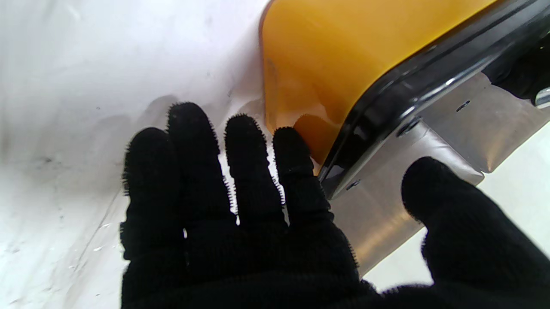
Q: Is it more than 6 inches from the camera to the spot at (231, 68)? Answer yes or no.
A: No.
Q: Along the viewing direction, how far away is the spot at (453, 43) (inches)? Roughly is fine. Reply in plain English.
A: About 3 inches from the camera.
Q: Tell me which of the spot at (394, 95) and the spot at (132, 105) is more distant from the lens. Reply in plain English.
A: The farther one is the spot at (132, 105).
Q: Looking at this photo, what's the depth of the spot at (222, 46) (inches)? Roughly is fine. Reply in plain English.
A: The camera is 4 inches from the spot at (222, 46).
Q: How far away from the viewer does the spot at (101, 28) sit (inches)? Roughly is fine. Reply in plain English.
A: The spot at (101, 28) sits about 3 inches away.
